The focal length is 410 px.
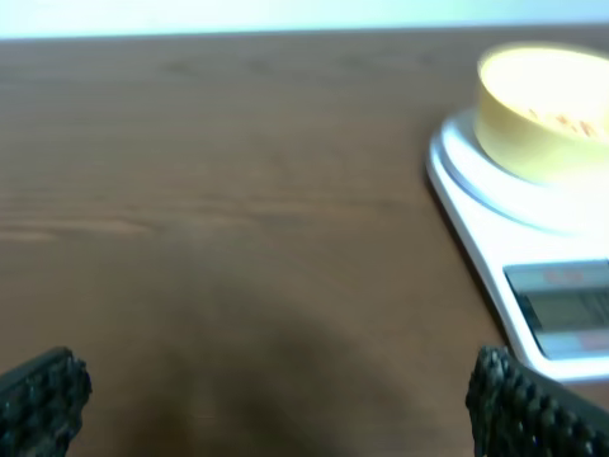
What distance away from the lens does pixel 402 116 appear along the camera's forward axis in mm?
399

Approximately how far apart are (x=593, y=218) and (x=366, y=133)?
184 millimetres

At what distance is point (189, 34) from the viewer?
514mm

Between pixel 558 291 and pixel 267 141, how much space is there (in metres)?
0.237

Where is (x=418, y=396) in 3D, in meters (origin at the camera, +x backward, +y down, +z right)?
(-0.207, 0.083, 0.056)

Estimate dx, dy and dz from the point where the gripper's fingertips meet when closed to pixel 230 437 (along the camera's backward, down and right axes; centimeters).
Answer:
(-9.1, 6.2, -2.8)

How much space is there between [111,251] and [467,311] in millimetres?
222

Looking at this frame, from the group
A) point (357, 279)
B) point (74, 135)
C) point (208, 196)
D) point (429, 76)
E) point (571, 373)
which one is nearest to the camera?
point (571, 373)

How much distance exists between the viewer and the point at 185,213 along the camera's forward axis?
28.6 cm

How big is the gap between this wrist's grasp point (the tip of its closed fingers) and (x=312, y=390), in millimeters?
119

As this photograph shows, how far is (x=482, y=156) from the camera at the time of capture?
0.281m

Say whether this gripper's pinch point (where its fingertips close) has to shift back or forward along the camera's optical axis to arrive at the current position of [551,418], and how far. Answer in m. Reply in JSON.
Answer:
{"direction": "back", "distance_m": 0.021}

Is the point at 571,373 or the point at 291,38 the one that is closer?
the point at 571,373

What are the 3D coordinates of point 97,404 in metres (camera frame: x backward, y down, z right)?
(-0.191, 0.084, -0.099)

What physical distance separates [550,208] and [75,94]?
418mm

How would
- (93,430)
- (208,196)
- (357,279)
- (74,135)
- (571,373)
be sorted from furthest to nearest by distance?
(74,135), (208,196), (357,279), (571,373), (93,430)

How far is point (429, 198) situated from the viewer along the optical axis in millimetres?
315

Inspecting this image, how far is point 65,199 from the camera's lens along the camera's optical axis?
11.34 inches

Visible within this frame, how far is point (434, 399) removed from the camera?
20.6 centimetres

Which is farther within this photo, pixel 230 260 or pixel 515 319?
pixel 230 260

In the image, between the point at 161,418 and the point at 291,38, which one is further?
the point at 291,38

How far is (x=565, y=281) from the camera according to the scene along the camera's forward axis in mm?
238

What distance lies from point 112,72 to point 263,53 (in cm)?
17.0

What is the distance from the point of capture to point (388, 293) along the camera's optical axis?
25.0cm

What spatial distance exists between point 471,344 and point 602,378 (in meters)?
0.065

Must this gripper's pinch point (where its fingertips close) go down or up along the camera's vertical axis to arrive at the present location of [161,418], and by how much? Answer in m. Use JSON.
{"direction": "down", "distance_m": 0.055}

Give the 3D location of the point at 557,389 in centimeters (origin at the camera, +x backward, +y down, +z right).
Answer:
(-7.6, 2.9, 4.6)
